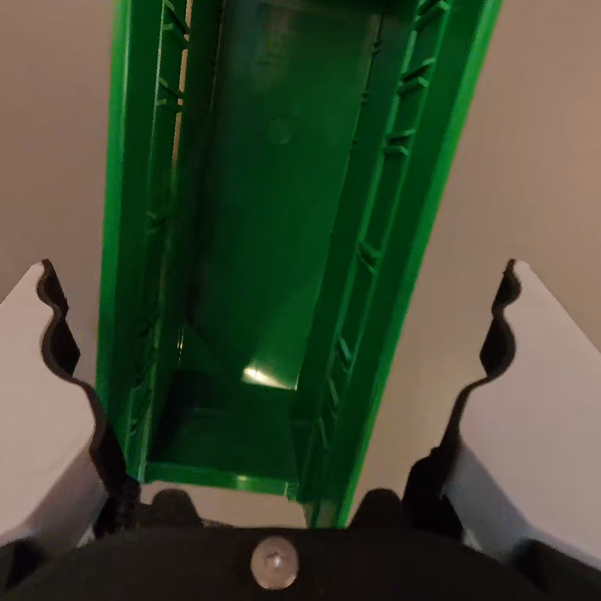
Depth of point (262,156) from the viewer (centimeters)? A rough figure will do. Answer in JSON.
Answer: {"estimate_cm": 21}
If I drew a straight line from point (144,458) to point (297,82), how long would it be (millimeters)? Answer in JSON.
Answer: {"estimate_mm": 200}
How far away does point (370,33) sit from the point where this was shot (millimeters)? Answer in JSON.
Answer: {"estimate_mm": 192}
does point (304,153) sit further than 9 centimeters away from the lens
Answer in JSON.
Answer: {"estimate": true}
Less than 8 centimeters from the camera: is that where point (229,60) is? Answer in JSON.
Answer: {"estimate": false}
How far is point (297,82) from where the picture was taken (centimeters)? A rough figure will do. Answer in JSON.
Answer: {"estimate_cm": 20}
